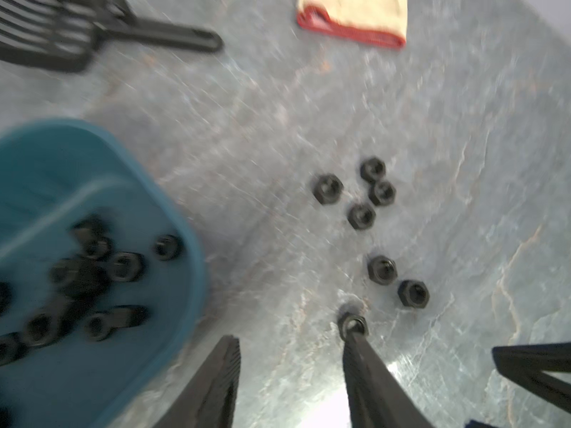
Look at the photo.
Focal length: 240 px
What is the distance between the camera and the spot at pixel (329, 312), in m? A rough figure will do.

It's 0.20 m away.

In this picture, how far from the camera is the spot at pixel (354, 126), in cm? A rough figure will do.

25 cm or so.

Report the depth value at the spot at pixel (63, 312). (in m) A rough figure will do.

Roughly 0.17 m.

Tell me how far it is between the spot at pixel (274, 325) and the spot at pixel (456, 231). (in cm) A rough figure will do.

Estimated: 19 cm.

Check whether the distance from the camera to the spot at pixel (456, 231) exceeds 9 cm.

yes

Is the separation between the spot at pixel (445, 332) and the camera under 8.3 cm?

no

